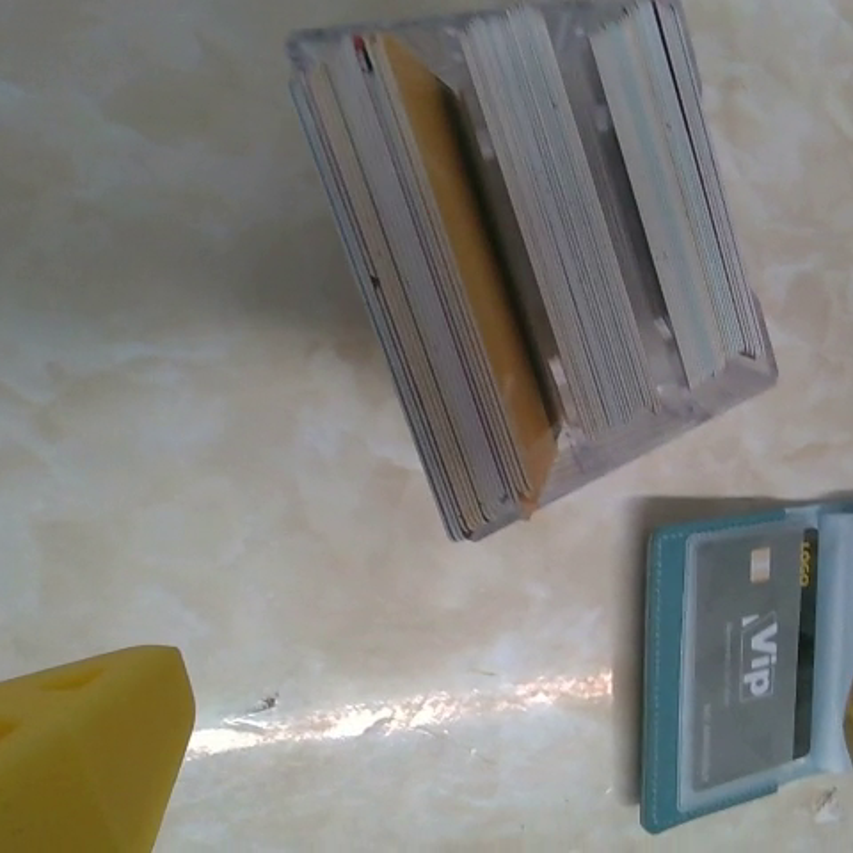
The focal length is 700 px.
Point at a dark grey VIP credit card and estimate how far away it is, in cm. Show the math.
Position in the image: (741, 697)
Endpoints: (744, 528), (744, 775)
Span in the image = 775 - 528 = 247 px
Actual span ≈ 8.8 cm
Depth = focal length · actual span / span in the image = 700 · 8.8 / 247 = 24.9 cm
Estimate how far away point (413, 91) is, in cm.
12.2
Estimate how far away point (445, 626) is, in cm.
21.1
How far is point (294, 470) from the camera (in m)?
0.193
